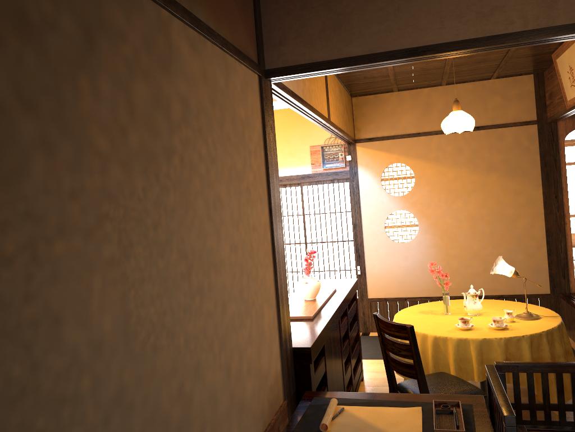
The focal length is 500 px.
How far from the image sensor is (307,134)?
6.58 m

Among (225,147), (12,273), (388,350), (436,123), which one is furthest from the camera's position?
(436,123)

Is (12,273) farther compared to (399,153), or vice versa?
(399,153)

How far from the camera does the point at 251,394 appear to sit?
214 cm

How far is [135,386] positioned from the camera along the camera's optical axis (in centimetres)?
131

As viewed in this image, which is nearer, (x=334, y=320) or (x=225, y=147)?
(x=225, y=147)

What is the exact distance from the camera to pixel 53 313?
1.04 metres

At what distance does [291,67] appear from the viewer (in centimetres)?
262

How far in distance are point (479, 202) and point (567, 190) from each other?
3.20ft

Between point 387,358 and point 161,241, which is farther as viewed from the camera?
point 387,358

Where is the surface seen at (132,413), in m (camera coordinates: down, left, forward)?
(0.55, 0.40, 1.29)

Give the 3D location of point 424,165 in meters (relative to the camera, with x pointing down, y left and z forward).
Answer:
(-0.45, -1.71, 6.21)

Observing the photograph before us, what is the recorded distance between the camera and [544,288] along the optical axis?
232 inches

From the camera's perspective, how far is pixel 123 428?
1248 mm

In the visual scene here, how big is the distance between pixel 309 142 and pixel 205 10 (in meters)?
4.65

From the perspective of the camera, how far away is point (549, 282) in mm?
5871

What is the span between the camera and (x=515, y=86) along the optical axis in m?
5.92

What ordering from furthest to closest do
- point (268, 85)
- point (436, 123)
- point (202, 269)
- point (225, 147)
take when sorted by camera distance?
point (436, 123) > point (268, 85) > point (225, 147) > point (202, 269)

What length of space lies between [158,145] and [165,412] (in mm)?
787

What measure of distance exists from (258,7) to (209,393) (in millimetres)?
1916

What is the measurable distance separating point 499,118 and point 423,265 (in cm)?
200

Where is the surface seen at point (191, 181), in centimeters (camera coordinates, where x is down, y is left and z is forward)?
(-7, 33, 172)

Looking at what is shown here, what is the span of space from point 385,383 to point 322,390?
1800 millimetres
